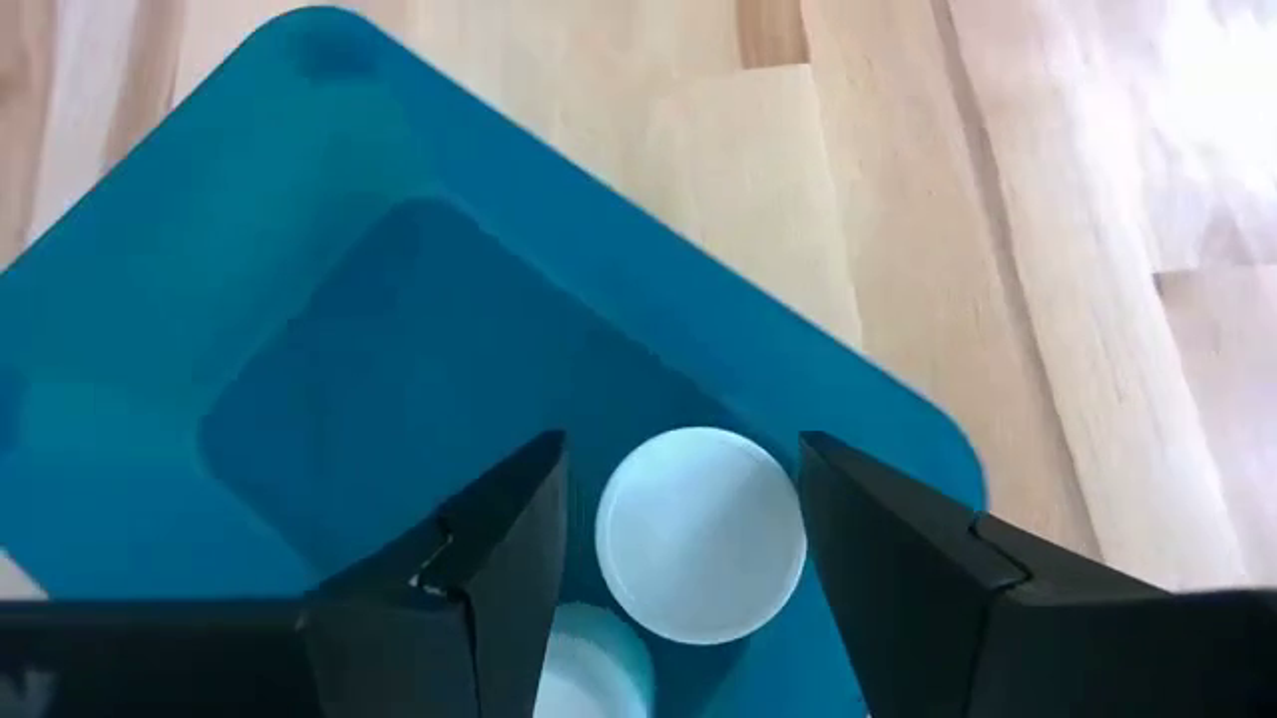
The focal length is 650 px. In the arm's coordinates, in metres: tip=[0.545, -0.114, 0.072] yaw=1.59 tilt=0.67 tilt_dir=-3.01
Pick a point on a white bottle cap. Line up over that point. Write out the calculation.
White bottle cap: at (703, 535)
Where the gripper would land: (697, 465)
Error right in the picture ≈ 0.001 m
Error up in the picture ≈ -0.012 m
Picture right, in the arm's axes = (cos(yaw), sin(yaw)) = (cos(1.59), sin(1.59)) = (-0.019, 1.000)
Picture up, in the arm's axes = (-sin(yaw), cos(yaw)) = (-1.000, -0.019)
Move = error right · picture right + error up · picture up = 0.001 · (-0.019, 1.000) + (-0.012) · (-1.000, -0.019) = (0.012, 0.001) m
Target = tip + move = (0.545, -0.114) + (0.012, 0.001) = (0.557, -0.113) m
Length of the move = √(0.012² + 0.001²) = 0.012 m
Already lined up (within 0.02 m)? 0.012 < 0.02, so yes
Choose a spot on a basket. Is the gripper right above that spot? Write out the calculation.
Basket: at (300, 300)
Where the gripper would land: (697, 465)
Error right in the picture ≈ -0.120 m
Error up in the picture ≈ 0.061 m
Picture right, in the arm's axes = (cos(yaw), sin(yaw)) = (cos(1.59), sin(1.59)) = (-0.019, 1.000)
Picture up, in the arm's axes = (-sin(yaw), cos(yaw)) = (-1.000, -0.019)
Move = error right · picture right + error up · picture up = -0.120 · (-0.019, 1.000) + 0.061 · (-1.000, -0.019) = (-0.059, -0.121) m
Target = tip + move = (0.545, -0.114) + (-0.059, -0.121) = (0.486, -0.235) m
Length of the move = √((-0.059)² + (-0.121)²) = 0.135 m
Lined up (within 0.02 m)? 0.135 ≥ 0.02, so no
